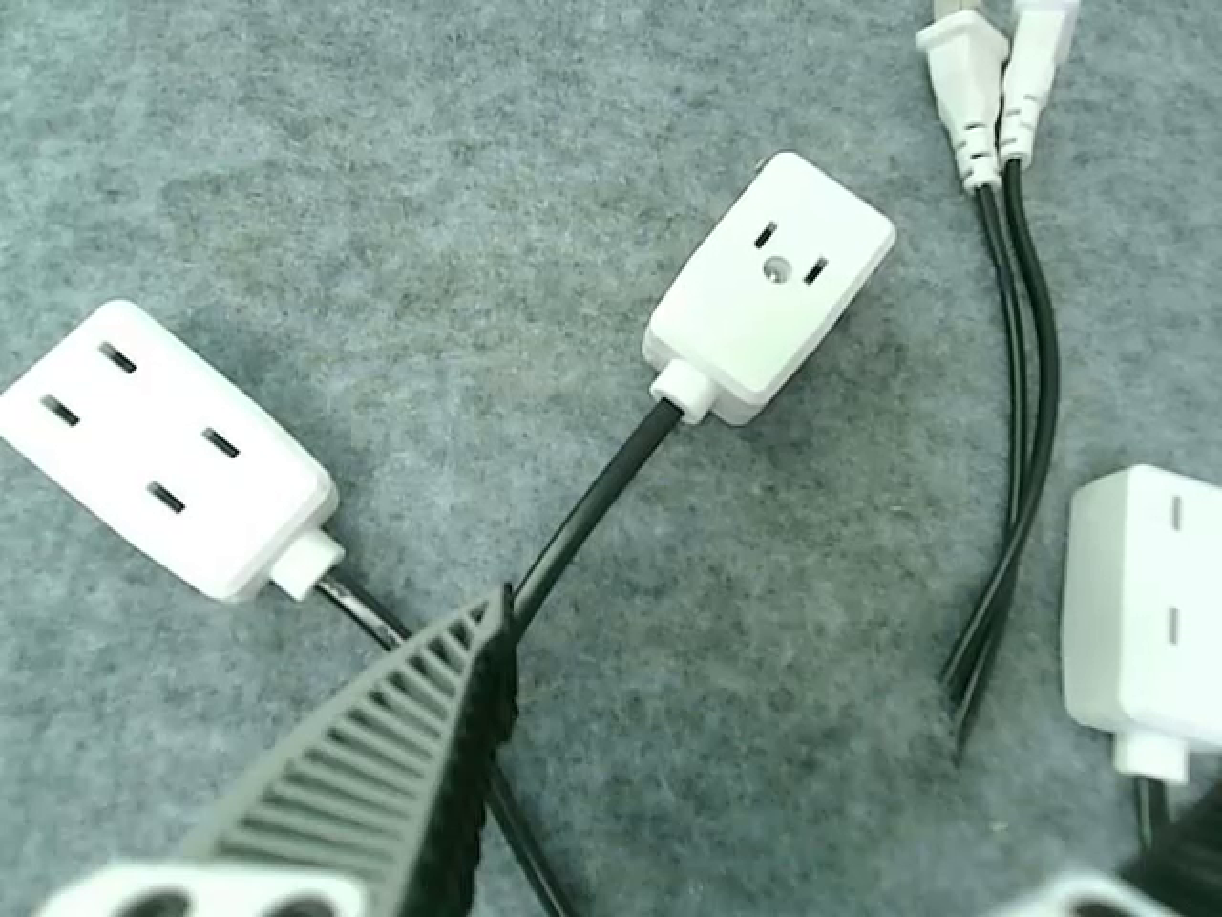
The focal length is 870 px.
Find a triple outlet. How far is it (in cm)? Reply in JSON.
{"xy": [1146, 602], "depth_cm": 15.1}
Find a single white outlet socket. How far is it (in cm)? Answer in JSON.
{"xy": [768, 287], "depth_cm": 14.9}
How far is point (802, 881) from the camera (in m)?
0.151
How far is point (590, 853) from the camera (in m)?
0.148
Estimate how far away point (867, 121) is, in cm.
18.3
